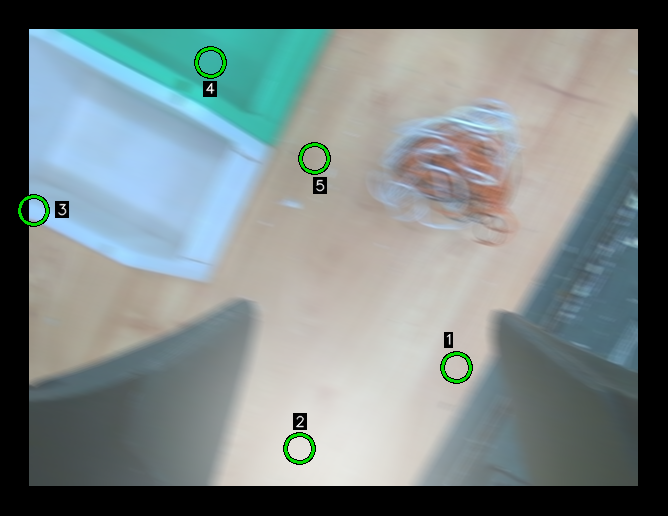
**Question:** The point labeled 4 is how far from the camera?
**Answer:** Estimated at 357 mm.

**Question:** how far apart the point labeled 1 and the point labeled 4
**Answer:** Close to 341 mm.

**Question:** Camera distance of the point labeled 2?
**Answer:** Roughly 377 mm from the viewpoint.

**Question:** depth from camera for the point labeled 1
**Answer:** 365 mm from the camera.

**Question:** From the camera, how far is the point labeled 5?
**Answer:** The camera is 360 mm from the point labeled 5.

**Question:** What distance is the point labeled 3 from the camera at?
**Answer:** 294 mm or so.

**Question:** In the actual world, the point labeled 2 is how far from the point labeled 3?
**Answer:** Somewhere around 279 mm.

